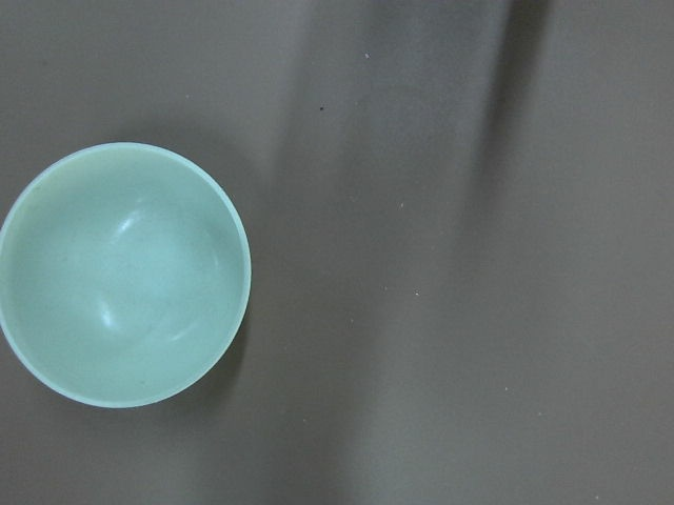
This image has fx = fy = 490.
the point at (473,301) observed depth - 29.4 cm
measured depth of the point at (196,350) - 27.6 cm
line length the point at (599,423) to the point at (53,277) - 33.1 cm
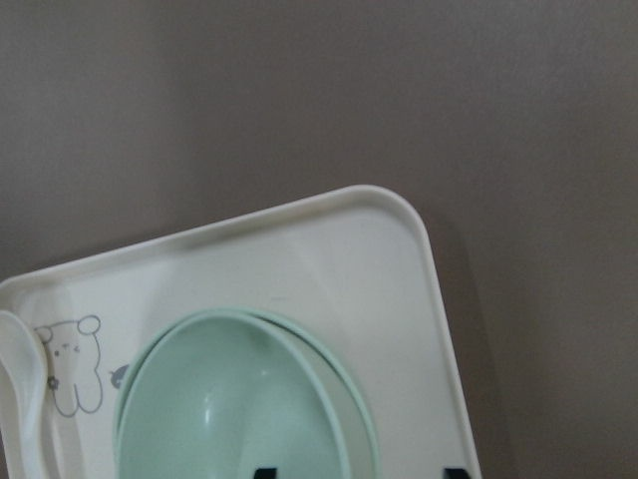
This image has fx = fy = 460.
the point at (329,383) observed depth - 23.0 cm
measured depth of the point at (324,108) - 25.6 cm
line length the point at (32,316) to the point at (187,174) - 15.4 cm
